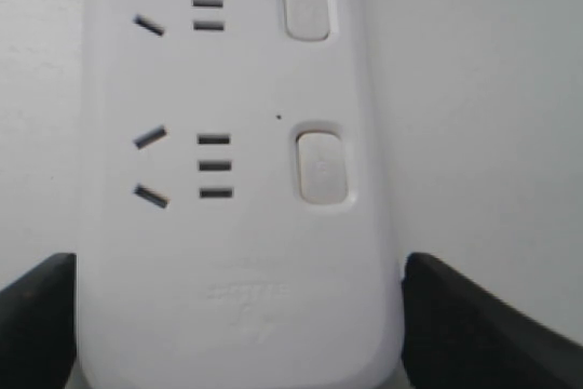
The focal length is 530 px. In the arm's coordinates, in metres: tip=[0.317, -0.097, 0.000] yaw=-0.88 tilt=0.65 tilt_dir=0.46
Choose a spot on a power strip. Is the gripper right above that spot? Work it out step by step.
Power strip: pixel (239, 273)
Where the gripper would land: (246, 313)
Error right in the image ≈ -0.003 m
Error up in the image ≈ 0.008 m
Image right, in the arm's axes = (cos(yaw), sin(yaw)) = (cos(-0.88), sin(-0.88)) = (0.637, -0.771)
Image up, in the arm's axes = (-sin(yaw), cos(yaw)) = (0.771, 0.637)
Move = error right × image right + error up × image up = -0.003 × (0.637, -0.771) + 0.008 × (0.771, 0.637) = (0.004, 0.007) m
Goal = tip + move = (0.317, -0.097) + (0.004, 0.007) = (0.321, -0.090) m
Length of the move = √(0.004² + 0.007²) = 0.008 m
Lined up (within 0.02 m)? 0.008 < 0.02, so yes
